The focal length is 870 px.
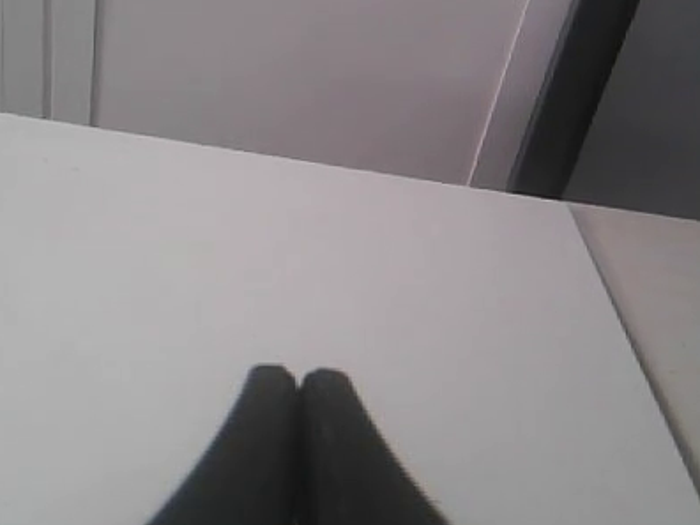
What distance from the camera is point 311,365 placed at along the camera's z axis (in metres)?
0.546

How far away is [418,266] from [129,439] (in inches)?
10.45

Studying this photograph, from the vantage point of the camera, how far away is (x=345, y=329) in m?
0.578

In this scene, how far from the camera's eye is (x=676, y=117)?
3.419 ft

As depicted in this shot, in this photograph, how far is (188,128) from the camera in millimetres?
1061

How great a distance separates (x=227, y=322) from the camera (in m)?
0.562

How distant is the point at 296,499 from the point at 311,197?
2.012 feet

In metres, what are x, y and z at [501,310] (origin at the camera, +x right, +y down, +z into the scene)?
(0.106, 0.033, 0.629)

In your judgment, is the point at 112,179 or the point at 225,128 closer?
the point at 112,179

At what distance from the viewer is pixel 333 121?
3.460 ft

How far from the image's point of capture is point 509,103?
103.7 centimetres

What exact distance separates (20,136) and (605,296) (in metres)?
0.479

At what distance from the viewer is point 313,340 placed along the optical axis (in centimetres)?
56.4

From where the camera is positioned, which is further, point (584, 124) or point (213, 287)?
point (584, 124)

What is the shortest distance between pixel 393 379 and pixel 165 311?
5.95 inches

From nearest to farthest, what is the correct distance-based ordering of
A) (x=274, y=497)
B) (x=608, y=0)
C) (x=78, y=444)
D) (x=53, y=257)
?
(x=274, y=497)
(x=78, y=444)
(x=53, y=257)
(x=608, y=0)

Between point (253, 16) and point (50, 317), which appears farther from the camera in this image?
point (253, 16)

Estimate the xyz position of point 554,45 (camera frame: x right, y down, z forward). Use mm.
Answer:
(231, -247, 993)

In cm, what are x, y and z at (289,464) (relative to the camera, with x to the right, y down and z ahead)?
(-0.6, 2.1, 9.3)

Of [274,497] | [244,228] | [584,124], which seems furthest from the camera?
[584,124]

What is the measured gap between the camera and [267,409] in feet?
0.337

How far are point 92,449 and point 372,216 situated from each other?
0.313 m

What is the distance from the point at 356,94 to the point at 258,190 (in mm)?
374
